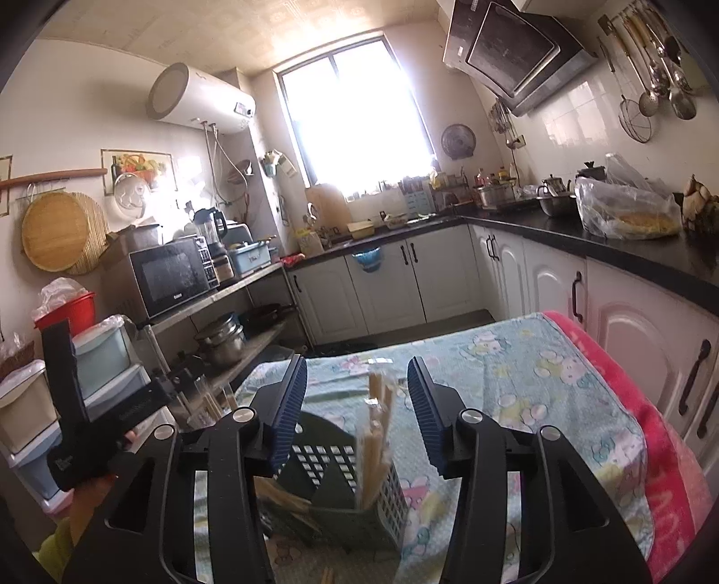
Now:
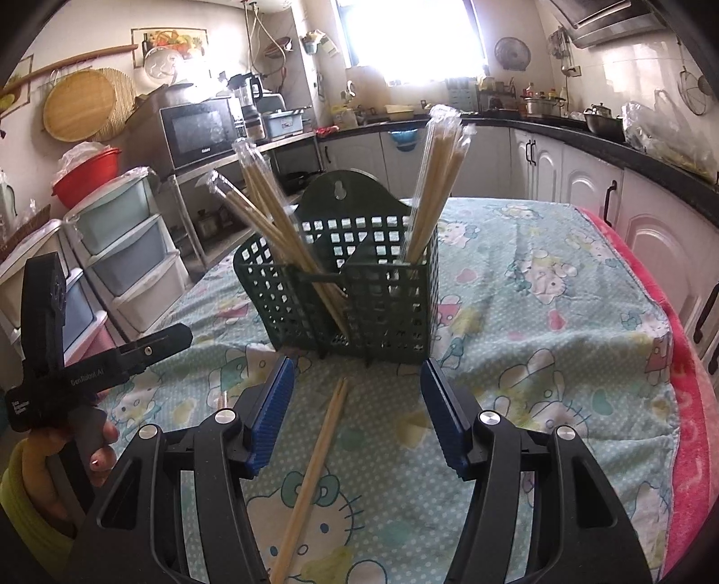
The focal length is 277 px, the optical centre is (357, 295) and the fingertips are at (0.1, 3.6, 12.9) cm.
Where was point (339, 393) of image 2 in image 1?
[327, 579]
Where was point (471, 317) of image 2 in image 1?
[437, 503]
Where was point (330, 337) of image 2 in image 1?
[312, 534]
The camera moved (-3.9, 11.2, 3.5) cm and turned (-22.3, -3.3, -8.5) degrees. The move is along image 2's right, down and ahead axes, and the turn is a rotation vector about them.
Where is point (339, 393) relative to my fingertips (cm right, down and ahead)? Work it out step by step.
In image 1: (327, 579)
Lens distortion: too large to triangulate
Depth ≈ 22.5 cm
Right of the camera ≈ -1.5 cm
Down from the camera ≈ 8.4 cm
Offset = (right, down, depth) − fingertips = (-1.5, 8.4, 22.5) − (0.1, 3.6, 12.9) = (-1.6, 4.8, 9.6) cm
Would closing now pinch that exact spot? no
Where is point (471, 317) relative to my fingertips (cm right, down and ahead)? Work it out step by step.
In image 1: (437, 503)
Lens distortion: too large to triangulate
Depth ≈ 26.3 cm
Right of the camera ≈ 11.6 cm
Down from the camera ≈ 2.2 cm
Offset = (right, down, depth) − fingertips = (11.6, 2.2, 26.3) − (0.1, 3.6, 12.9) = (11.5, -1.4, 13.4) cm
Would closing now pinch that exact spot? no
